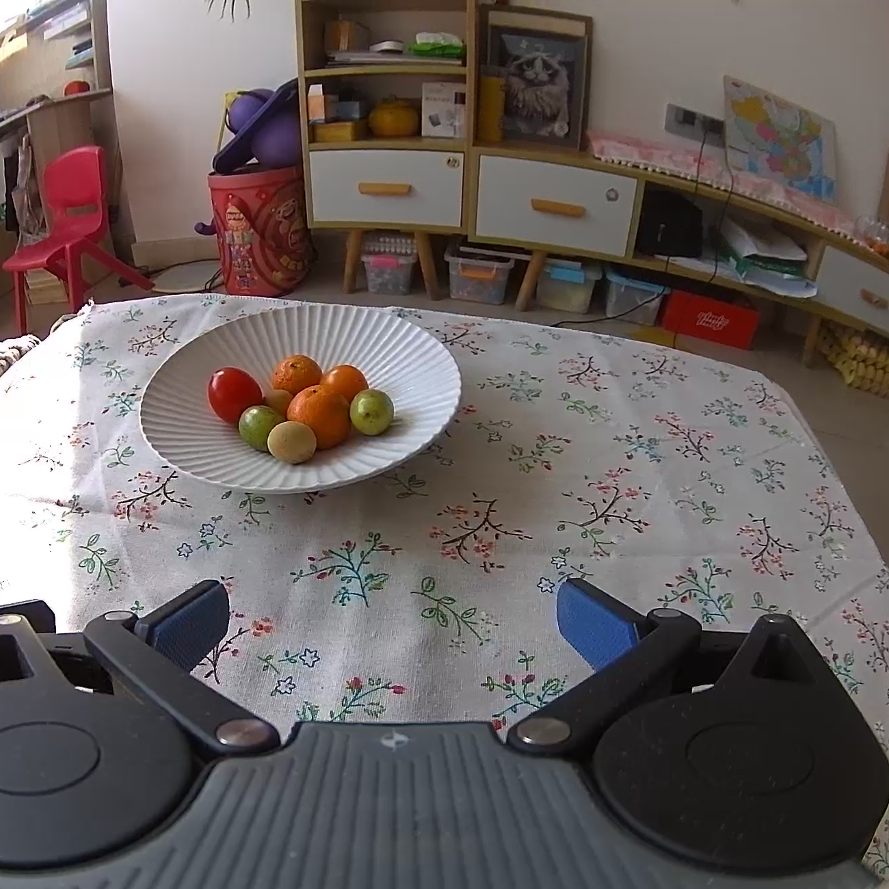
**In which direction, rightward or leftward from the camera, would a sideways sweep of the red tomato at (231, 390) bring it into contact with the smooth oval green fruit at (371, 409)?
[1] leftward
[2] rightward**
[2]

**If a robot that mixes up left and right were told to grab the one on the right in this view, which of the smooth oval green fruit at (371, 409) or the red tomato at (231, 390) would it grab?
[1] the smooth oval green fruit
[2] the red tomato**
[2]

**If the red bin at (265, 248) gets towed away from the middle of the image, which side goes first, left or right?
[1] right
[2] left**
[2]

